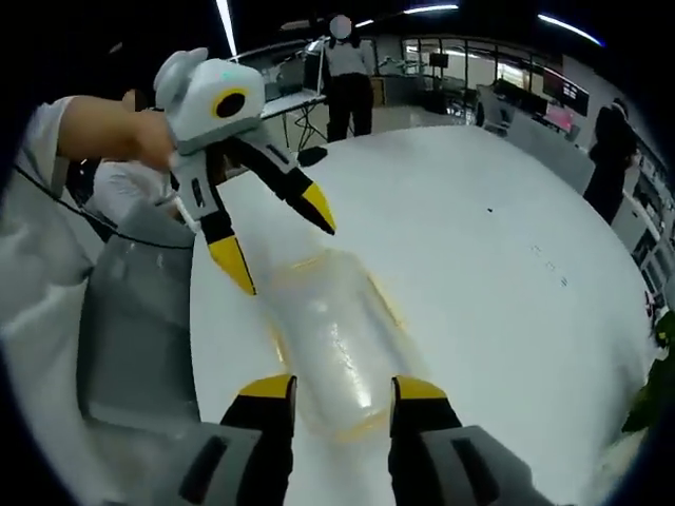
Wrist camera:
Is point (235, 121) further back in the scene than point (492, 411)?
no

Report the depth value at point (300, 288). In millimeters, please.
about 310 millimetres

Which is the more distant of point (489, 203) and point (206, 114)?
point (489, 203)

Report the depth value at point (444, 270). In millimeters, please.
about 297 millimetres

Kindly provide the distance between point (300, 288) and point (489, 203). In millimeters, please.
about 414 millimetres

